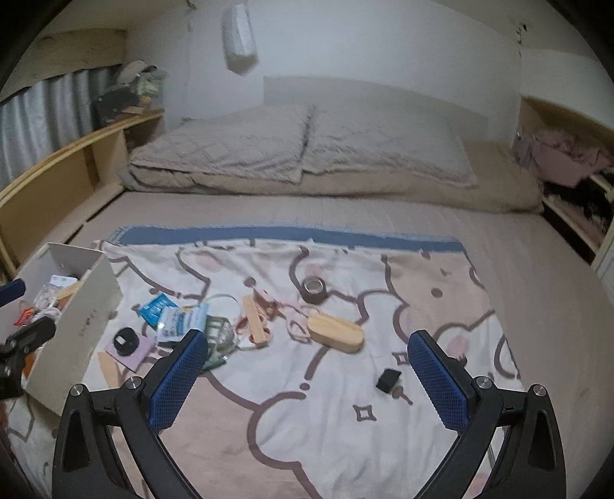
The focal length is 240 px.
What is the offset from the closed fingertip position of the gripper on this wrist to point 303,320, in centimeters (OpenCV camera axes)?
(-0.9, 5.1, 23.2)

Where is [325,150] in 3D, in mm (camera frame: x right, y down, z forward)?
(54, -378, 725)

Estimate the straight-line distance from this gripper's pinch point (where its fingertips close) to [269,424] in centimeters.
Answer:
19.8

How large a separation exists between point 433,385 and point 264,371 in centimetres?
26.4

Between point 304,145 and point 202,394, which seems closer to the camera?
point 202,394

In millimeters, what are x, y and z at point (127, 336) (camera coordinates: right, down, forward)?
(-298, 119, 291)

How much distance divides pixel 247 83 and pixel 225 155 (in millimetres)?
472

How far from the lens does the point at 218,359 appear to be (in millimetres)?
301

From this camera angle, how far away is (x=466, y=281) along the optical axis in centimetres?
41.0

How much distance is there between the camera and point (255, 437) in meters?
0.22

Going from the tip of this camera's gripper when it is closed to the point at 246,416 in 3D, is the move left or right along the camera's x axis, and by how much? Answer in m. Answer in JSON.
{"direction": "left", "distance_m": 0.078}

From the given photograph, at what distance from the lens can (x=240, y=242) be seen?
1.538ft

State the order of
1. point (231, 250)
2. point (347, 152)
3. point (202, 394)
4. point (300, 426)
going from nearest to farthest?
point (300, 426), point (202, 394), point (231, 250), point (347, 152)

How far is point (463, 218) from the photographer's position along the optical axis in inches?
26.33

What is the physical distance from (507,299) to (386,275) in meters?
0.31

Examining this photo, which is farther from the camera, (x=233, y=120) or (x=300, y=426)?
(x=233, y=120)

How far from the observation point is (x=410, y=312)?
37.0 centimetres

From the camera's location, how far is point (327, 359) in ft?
1.04

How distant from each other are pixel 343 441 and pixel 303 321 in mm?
190

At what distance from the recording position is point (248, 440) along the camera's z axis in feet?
0.72

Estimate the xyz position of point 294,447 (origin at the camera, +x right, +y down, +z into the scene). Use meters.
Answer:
(-0.017, 0.213, 0.215)

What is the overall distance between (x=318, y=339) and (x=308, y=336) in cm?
1.6

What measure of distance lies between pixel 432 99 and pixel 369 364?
46.49 inches

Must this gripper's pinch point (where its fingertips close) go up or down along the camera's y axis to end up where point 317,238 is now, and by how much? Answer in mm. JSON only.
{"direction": "up", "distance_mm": 93}

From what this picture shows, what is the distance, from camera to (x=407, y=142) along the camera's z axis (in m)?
0.73

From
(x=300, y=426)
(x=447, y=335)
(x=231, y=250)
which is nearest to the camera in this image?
(x=300, y=426)
